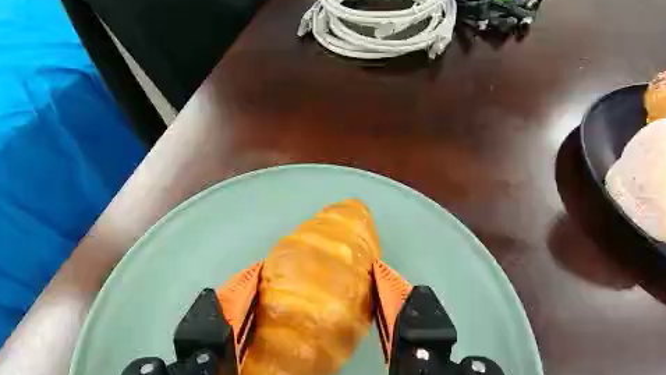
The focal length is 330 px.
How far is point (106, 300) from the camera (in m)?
0.20
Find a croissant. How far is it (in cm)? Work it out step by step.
Position in the image: (311, 308)
Endpoints: (256, 302), (369, 325)
Apparent size = sqrt((369 - 256)^2 + (325 - 302)^2) = 115 px
Actual size: about 5.8 cm
Depth = focal length * actual size / apparent size = 330 * 5.8 / 115 = 16.6 cm
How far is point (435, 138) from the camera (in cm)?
30.8
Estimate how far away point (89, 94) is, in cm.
79.4
